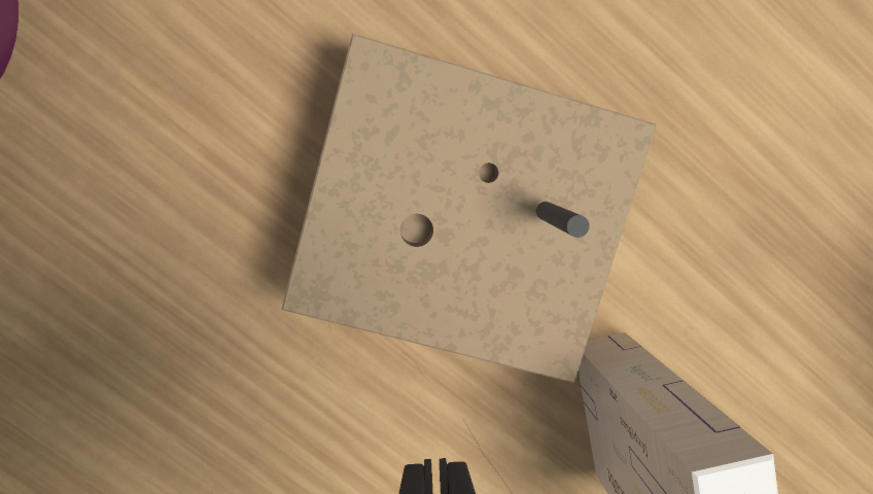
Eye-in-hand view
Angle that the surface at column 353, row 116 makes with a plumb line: 90°
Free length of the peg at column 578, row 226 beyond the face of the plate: 3 centimeters
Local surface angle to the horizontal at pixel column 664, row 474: 90°
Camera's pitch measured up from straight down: 10°
